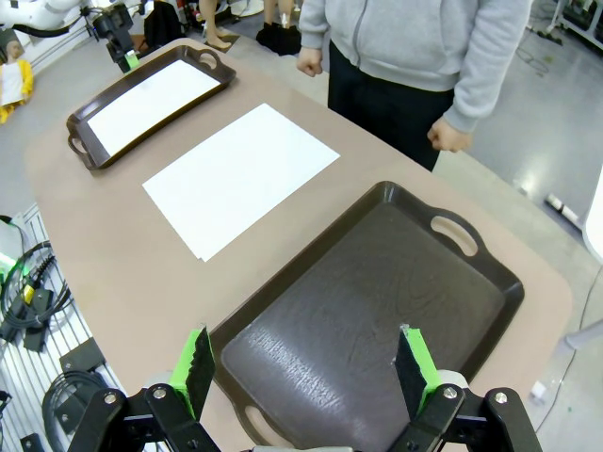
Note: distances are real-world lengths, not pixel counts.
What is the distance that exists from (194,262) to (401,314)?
31.4cm

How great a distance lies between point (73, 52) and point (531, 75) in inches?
176.10

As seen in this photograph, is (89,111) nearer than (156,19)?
Yes

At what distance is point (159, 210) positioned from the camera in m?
0.557

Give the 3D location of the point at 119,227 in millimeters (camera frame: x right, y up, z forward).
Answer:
(-325, 11, 546)

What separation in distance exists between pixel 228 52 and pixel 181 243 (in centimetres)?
239.6

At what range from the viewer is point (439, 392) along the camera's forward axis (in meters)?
0.091

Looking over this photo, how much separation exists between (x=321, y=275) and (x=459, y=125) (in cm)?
46.9

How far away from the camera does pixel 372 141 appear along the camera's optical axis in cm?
60.6

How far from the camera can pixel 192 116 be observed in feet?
2.212

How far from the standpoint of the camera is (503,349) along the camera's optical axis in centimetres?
41.0

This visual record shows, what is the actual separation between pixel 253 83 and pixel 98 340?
2.000 ft

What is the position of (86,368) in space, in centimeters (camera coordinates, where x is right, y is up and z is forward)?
(-43.1, -26.9, 54.7)

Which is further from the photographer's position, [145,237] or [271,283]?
[145,237]

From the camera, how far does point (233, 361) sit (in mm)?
424

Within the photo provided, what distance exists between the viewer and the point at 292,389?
15.85 inches

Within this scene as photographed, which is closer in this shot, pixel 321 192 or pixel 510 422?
pixel 510 422

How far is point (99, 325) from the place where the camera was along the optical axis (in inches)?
18.05

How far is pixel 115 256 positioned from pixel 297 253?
1.014 feet

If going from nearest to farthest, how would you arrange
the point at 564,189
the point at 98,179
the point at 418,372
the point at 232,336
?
the point at 418,372
the point at 232,336
the point at 98,179
the point at 564,189

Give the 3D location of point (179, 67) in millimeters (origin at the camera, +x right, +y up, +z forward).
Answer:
(-319, 432, 775)

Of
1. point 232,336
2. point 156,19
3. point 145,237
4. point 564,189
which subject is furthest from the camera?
point 156,19

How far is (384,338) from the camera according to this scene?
1.402 feet
